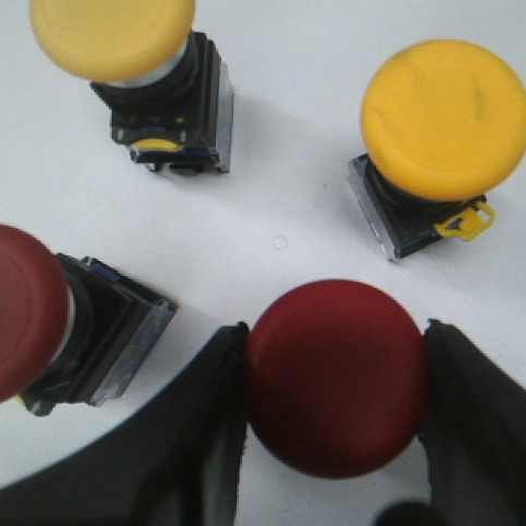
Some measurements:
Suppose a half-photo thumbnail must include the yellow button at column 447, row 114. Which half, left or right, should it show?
right
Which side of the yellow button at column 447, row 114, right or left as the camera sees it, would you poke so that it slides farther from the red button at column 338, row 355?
left
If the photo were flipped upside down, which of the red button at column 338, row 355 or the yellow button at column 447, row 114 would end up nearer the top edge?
the red button
